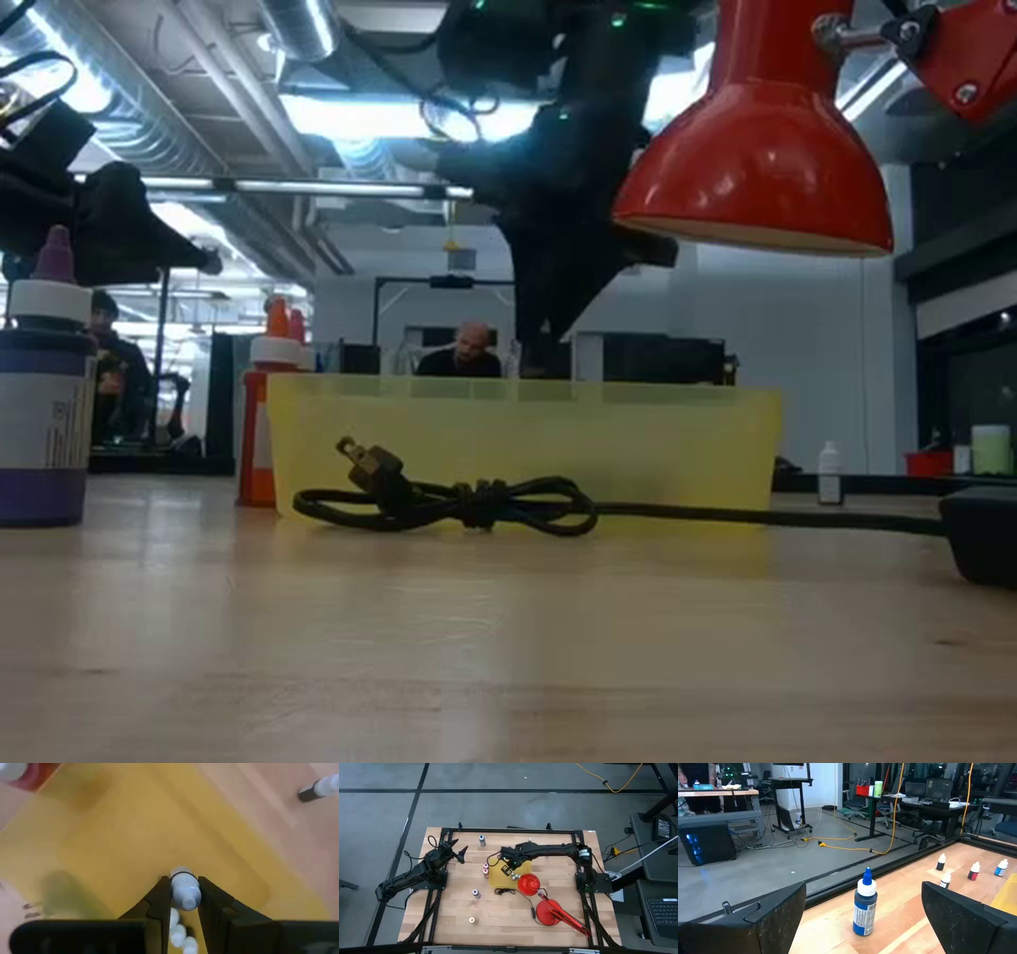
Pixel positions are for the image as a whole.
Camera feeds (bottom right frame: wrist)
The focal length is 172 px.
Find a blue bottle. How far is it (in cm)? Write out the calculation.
Pixel: (864, 903)
Endpoints: (854, 901), (876, 902)
Apparent size = √((876 − 854)² + (902 − 901)²) = 22 px
Actual size ≈ 3.2 cm
Depth = focal length × actual size / apparent size = 172 × 3.2 / 22 = 25.0 cm
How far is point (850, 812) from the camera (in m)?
3.913
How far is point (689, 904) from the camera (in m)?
1.463
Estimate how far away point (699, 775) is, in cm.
214.4
